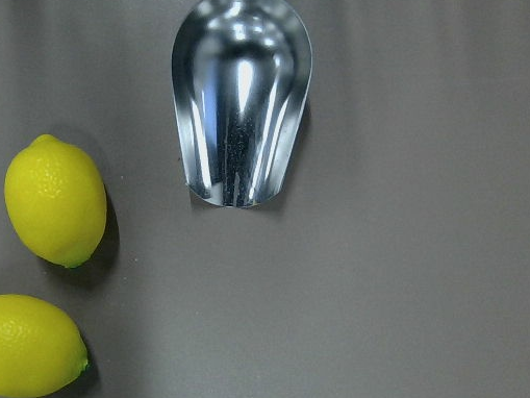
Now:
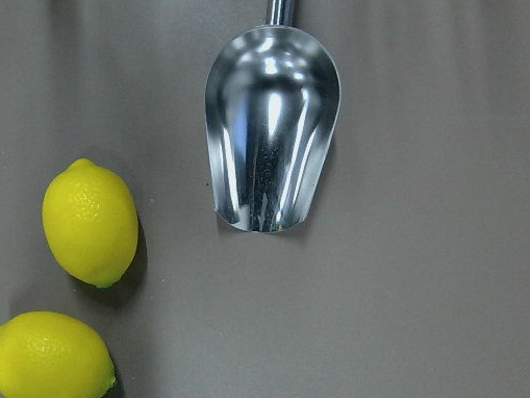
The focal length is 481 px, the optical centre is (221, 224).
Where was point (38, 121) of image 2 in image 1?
[0, 98]
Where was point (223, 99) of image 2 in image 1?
[190, 68]
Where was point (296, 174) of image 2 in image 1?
[269, 145]
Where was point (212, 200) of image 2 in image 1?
[184, 175]
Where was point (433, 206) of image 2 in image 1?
[412, 176]
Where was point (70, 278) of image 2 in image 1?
[38, 259]
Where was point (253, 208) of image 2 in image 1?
[226, 183]
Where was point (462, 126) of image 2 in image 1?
[441, 92]
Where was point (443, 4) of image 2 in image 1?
out of view
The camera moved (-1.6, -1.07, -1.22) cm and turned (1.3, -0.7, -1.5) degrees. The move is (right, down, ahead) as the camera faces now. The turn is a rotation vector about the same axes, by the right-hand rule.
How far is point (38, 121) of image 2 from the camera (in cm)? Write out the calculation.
Same point in image 1: (0, 98)
Lens distortion: small
With the camera's turn undone = (0, 98) rotated by (-1.3, 0.7, 1.5) degrees = (12, 105)
Shift in x = 12 − 38 = -26 px
Pixels from centre = 12 − 221 = -209 px
Depth = (focal length × move right − pixels from centre × move ahead) ÷ shift = (481 × (-1.6) − (-209) × (-1.22)) ÷ (-26) = (-769.6 − 254.98) ÷ (-26) = -1024.58 ÷ (-26) = 39.4 cm
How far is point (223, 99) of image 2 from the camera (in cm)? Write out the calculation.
Same point in image 1: (190, 68)
Lens distortion: small
With the camera's turn undone = (190, 68) rotated by (-1.3, 0.7, 1.5) degrees = (200, 79)
Shift in x = 200 − 223 = -23 px
Pixels from centre = 200 − 221 = -21 px
Depth = (focal length × move right − pixels from centre × move ahead) ÷ shift = (481 × (-1.6) − (-21) × (-1.22)) ÷ (-23) = (-769.6 − 25.62) ÷ (-23) = -795.22 ÷ (-23) = 34.6 cm
